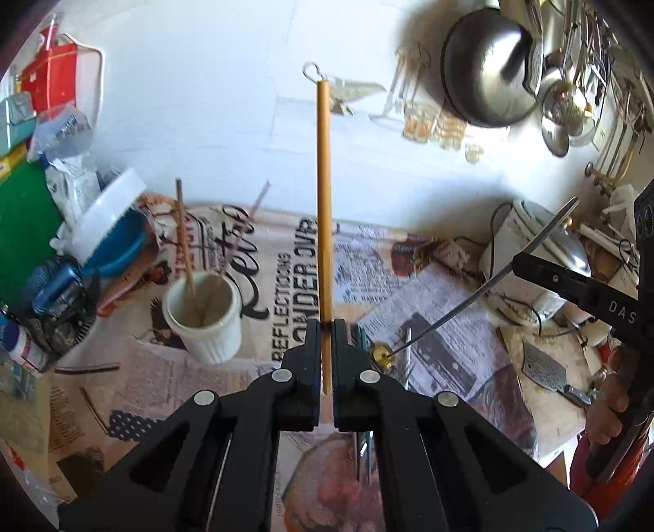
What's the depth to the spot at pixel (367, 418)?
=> about 6.6 centimeters
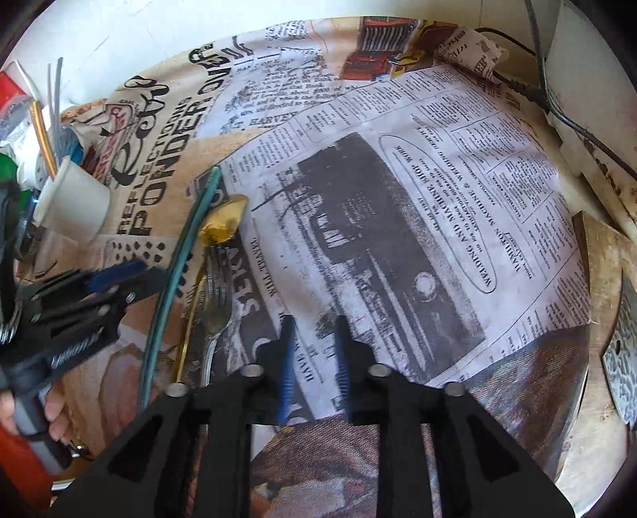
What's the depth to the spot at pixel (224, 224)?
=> about 16.6 centimeters
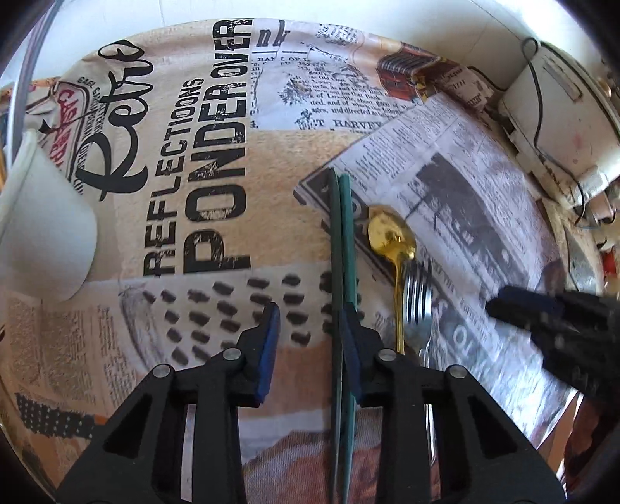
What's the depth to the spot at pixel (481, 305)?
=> about 15.1 centimeters
